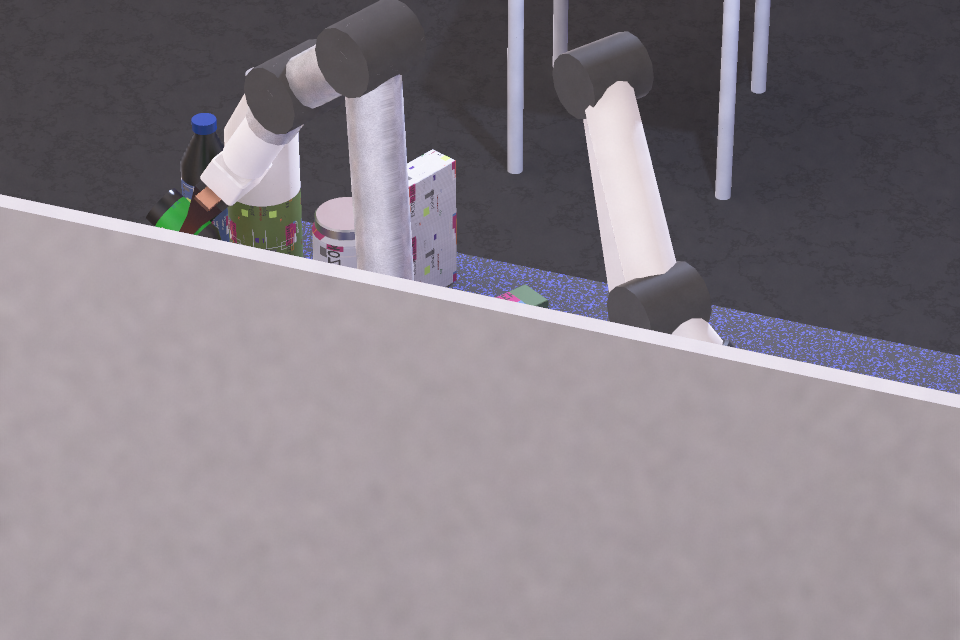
Please tell me the depth of point <619, 98> as seen from the camera. Report lengths in meters.
3.53 meters
In three-dimensional space, how far apart are point <232, 210> and point <619, 98> (meters)?
0.65 meters
Would you say point <226, 230> is behind point <902, 537>, depth-wise, from the camera's view? (yes/no)
yes
closest to cam between point <40, 433> and point <232, 210>?
point <40, 433>
depth of point <276, 562>
Report lengths in meters.
3.44 meters
